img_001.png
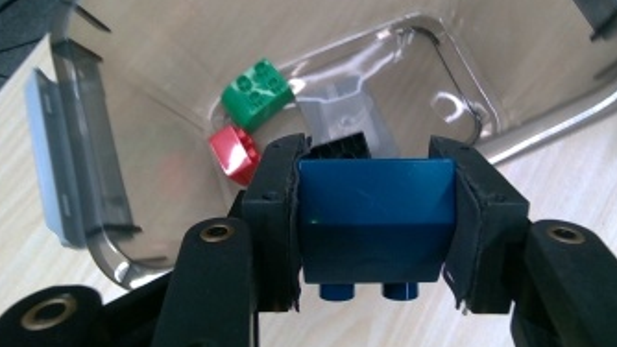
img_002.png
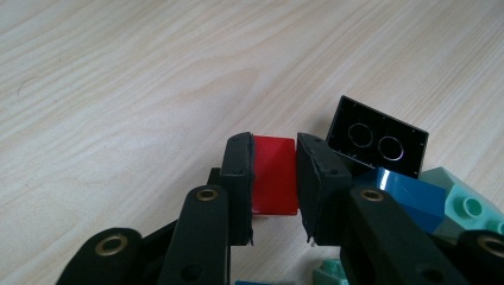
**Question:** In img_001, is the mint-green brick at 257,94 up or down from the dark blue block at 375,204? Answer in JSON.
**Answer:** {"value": "up"}

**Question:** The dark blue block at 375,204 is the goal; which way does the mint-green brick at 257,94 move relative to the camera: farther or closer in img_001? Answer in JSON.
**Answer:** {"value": "closer"}

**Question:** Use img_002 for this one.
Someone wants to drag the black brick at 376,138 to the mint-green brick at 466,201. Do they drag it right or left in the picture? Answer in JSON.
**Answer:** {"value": "right"}

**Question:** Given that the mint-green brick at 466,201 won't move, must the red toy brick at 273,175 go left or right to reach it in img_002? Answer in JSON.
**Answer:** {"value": "right"}

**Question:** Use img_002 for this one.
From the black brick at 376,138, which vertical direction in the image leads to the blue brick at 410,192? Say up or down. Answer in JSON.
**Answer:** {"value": "down"}

